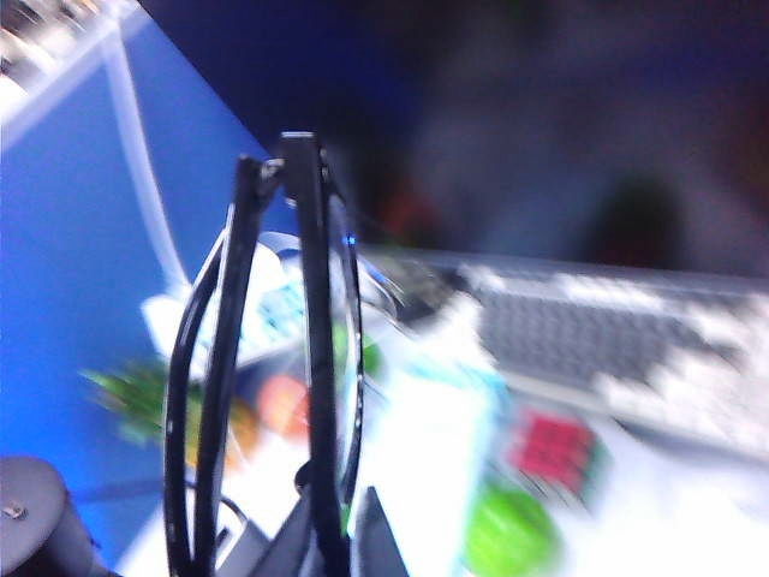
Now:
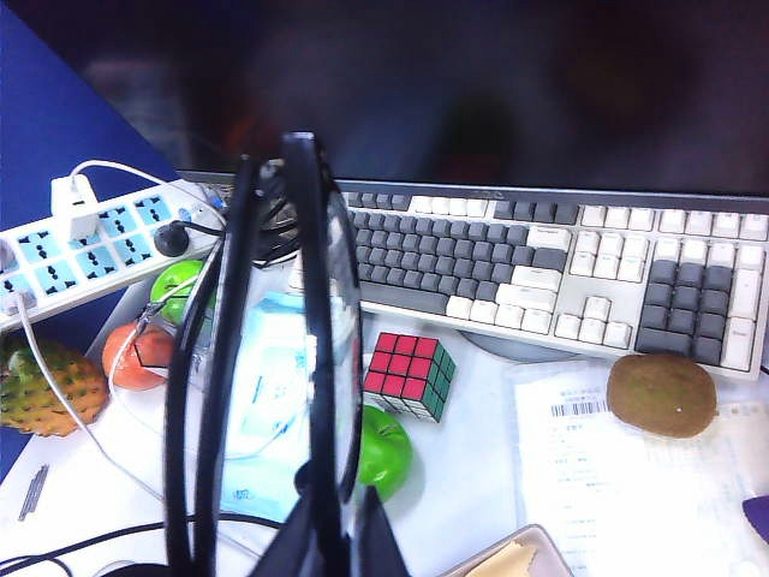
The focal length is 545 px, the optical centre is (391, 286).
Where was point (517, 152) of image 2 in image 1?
[689, 253]
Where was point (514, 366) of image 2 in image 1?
[679, 464]
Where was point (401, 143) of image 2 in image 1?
[568, 240]
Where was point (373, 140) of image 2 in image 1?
[539, 236]
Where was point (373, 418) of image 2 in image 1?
[519, 502]
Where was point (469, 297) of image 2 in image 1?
[628, 387]
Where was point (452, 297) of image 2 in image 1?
[609, 386]
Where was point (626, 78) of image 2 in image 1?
out of view
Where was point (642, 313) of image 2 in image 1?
out of view
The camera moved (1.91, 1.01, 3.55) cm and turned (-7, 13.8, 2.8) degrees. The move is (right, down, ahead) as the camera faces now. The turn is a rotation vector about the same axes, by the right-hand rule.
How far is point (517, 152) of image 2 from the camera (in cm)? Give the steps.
Match in image 1: (689, 253)
Lens distortion: small
Corrected for the turn = (689, 253) rotated by (7, -13.8, -2.8) degrees = (535, 181)
Disparity in y = 181 − 152 = 29 px
Pixels from centre = 181 − 286 = -105 px
Depth = (focal length × move down − pixels from centre × move ahead) ÷ disparity = (545 × 1.01 − (-105) × 3.55) ÷ 29 = (550.45 − (-372.75)) ÷ 29 = 923.2 ÷ 29 = 31.8 cm
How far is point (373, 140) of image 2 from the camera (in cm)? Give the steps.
Match in image 1: (539, 236)
Lens distortion: small
Corrected for the turn = (539, 236) rotated by (7, -13.8, -2.8) degrees = (401, 166)
Disparity in x = 401 − 373 = 28 px
Pixels from centre = 401 − 391 = 10 px
Depth = (focal length × move right − pixels from centre × move ahead) ÷ disparity = (545 × 1.91 − 10 × 3.55) ÷ 28 = (1040.95 − 35.5) ÷ 28 = 1005.45 ÷ 28 = 35.9 cm
